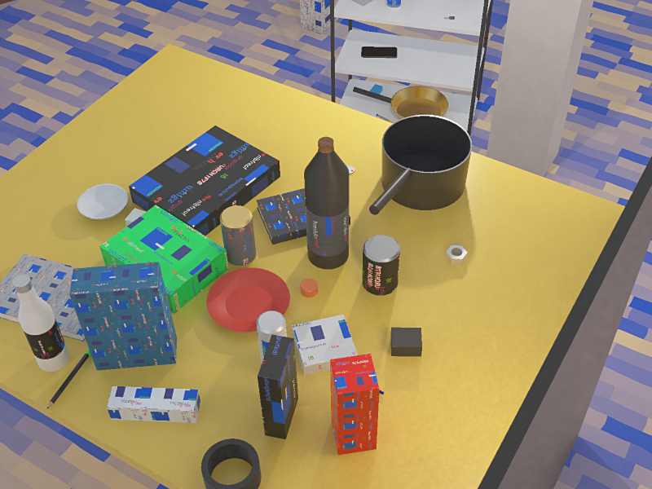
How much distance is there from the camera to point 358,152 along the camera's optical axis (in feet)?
6.803

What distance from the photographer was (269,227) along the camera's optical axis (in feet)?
6.141

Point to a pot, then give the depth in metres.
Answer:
[423,154], 2.060 metres

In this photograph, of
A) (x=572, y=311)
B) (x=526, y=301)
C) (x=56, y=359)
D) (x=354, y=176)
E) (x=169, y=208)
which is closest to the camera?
(x=572, y=311)

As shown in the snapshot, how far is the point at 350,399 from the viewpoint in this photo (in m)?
1.394

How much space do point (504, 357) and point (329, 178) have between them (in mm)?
479

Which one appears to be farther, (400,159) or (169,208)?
(400,159)

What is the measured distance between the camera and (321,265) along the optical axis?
1.811 meters

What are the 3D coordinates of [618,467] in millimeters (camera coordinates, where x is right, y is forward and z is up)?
(850, 2509, -648)

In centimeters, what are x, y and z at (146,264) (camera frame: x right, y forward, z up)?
(-31.9, 152.9, -3.5)

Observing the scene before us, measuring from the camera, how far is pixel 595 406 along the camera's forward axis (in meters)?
2.652

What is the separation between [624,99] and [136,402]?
284.2cm

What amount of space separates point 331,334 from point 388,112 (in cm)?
212.3

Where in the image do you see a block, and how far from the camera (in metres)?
(406, 341), 1.646 metres

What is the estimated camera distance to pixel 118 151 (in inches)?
82.37

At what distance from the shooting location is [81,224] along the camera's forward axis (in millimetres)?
1921

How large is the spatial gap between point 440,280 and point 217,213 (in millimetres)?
505

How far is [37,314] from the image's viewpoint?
60.65 inches

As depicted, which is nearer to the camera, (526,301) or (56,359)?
(56,359)
